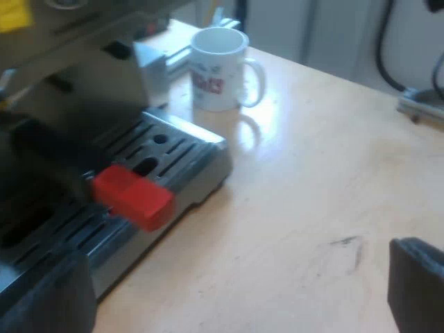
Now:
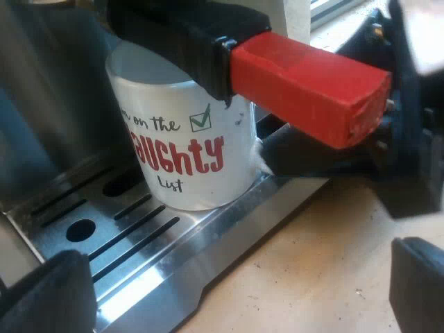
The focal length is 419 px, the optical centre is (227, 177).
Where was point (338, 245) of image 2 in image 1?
[189, 261]
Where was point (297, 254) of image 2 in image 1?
[160, 272]
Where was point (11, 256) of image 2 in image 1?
out of view
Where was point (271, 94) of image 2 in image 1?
[115, 204]
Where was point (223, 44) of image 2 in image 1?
[86, 178]
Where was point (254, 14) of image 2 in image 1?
[104, 154]
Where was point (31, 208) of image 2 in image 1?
out of view
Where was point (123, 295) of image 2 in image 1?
hidden
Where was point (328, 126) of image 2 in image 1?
[143, 223]
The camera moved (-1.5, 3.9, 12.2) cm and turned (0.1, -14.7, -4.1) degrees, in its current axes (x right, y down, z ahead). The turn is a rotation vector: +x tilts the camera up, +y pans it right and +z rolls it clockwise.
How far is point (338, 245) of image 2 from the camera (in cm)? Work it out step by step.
In image 1: (189, 261)
Lens distortion: small
Without the rotation = (189, 261) rotated by (-0.1, 14.7, 4.1) degrees = (291, 263)
Disparity in x = 291 - 338 = -47 px
Pixels from centre = 291 - 227 = 64 px
Depth = (focal length * move right - pixels from centre * move ahead) / disparity = (419 * (-1.5) - 64 * 12.2) / (-47) = (-628.5 - 780.8) / (-47) = -1409.3 / (-47) = 30.0 cm
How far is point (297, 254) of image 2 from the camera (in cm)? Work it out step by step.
In image 1: (160, 272)
Lens distortion: small
Without the rotation = (160, 272) rotated by (-0.1, 14.7, 4.1) degrees = (262, 271)
Disparity in x = 262 - 297 = -35 px
Pixels from centre = 262 - 227 = 35 px
Depth = (focal length * move right - pixels from centre * move ahead) / disparity = (419 * (-1.5) - 35 * 12.2) / (-35) = (-628.5 - 427) / (-35) = -1055.5 / (-35) = 30.2 cm
